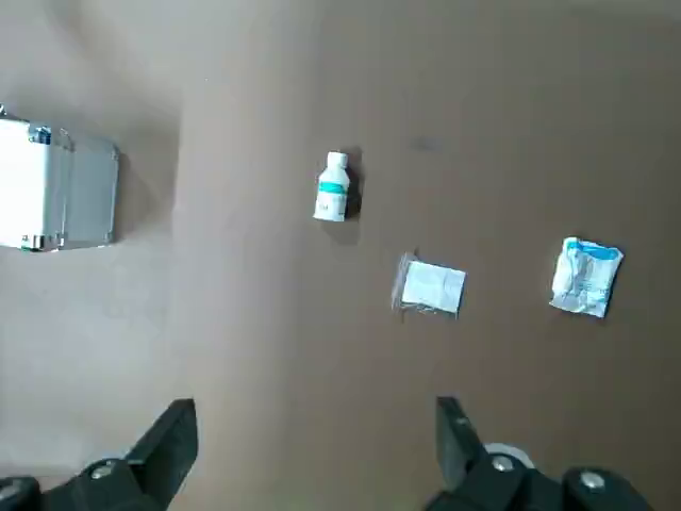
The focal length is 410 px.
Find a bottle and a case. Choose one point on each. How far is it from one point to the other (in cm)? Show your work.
Bottle: at (334, 181), depth ≈ 59.3 cm
Case: at (57, 172), depth ≈ 52.0 cm
Difference in the image plane ≈ 35.1 cm
Depth difference = 59.3 − 52.0 = 7.3 cm
Straight-line distance = √(difference in the image plane² + depth difference²) = √(35.1² + 7.3²) = 35.9 cm
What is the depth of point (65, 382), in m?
0.70
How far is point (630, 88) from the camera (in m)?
0.60
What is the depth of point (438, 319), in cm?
64.8
